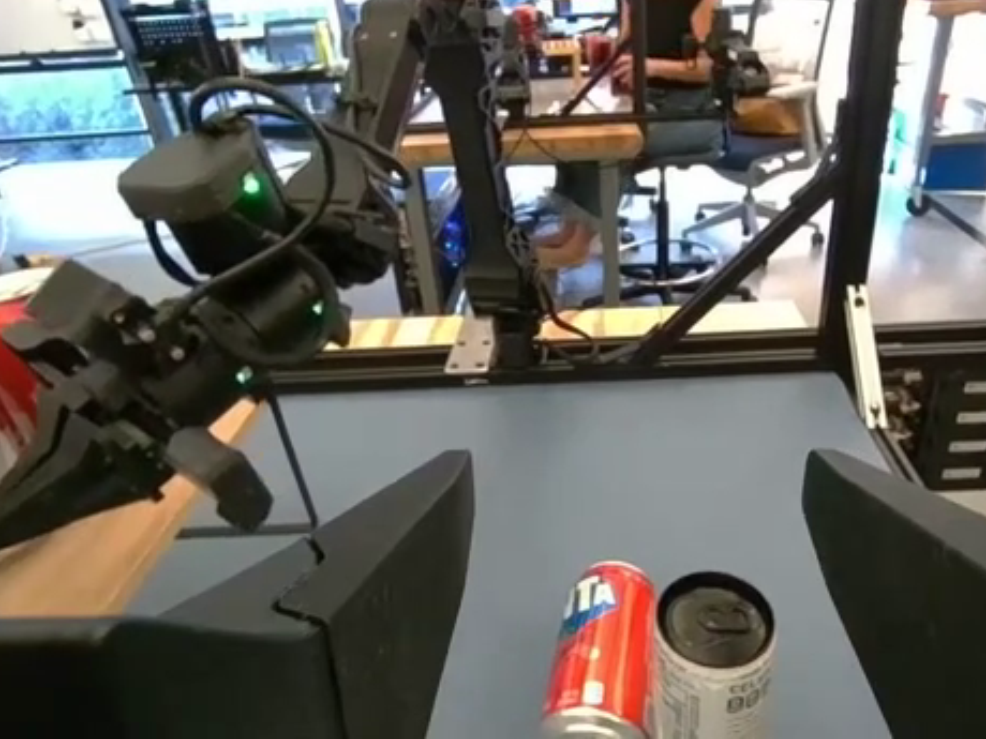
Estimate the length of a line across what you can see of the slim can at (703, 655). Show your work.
Real size ≈ 5.1 cm
Endpoints: (654, 653), (772, 659)
Size in pixels = √((772 - 654)² + (659 - 653)²) = 118 px
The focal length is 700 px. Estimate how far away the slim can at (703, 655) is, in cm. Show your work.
Distance from the camera = focal length × real size / size in pixels = 700 × 5.1 / 118 = 30.3 cm
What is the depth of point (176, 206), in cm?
32.9
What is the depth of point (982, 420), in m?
0.79
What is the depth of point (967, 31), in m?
3.19
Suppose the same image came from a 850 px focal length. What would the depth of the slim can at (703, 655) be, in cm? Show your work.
Distance from the camera = focal length × real size / size in pixels = 850 × 5.1 / 118 = 36.7 cm
